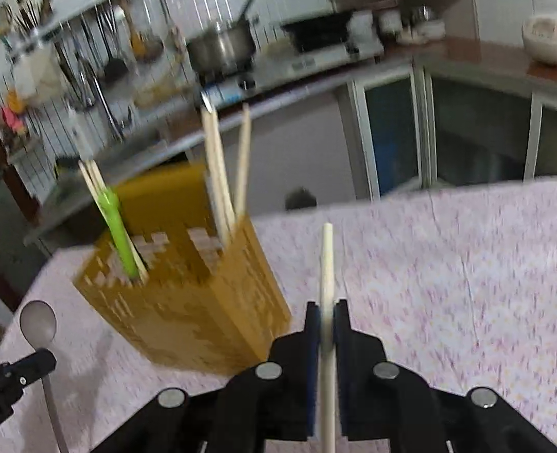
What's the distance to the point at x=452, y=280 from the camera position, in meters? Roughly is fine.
Roughly 0.27 meters.
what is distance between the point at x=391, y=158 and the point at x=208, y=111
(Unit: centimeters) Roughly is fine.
It comes to 119 centimeters.
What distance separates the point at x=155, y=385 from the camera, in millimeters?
Roughly 278 millimeters from the viewpoint.
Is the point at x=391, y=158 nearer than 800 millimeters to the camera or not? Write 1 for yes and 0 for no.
0
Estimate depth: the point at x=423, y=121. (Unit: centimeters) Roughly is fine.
Close to 118 centimeters.
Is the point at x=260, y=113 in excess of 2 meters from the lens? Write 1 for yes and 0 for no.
0
